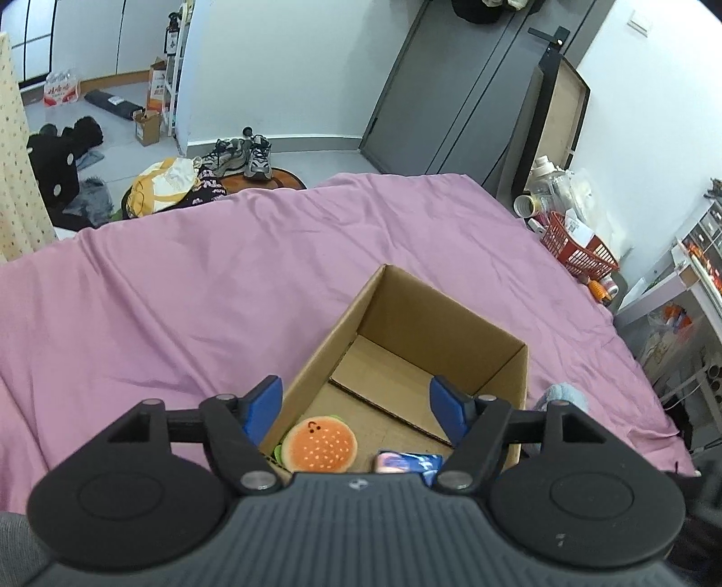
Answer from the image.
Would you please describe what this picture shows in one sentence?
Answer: A black gripper with blue pads is held over an open cardboard box containing a burger-shaped toy and a blue packet, on a pink cloth in a room with shoes and other belongings around.
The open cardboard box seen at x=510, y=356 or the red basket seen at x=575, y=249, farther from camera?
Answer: The red basket.
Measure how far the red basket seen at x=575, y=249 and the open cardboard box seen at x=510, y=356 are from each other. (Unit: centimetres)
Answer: ~47.2 centimeters.
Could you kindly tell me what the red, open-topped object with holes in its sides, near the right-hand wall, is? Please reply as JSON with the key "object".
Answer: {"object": "basket"}
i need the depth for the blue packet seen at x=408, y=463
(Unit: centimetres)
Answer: ~23.0 centimeters.
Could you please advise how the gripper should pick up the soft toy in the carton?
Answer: Lower the open jaws around its sides and close them gently, keeping clear of the carton walls.
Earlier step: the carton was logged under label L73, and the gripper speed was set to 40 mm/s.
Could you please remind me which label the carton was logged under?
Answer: Label L73.
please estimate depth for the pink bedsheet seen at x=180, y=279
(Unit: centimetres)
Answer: ~30.6 centimeters.
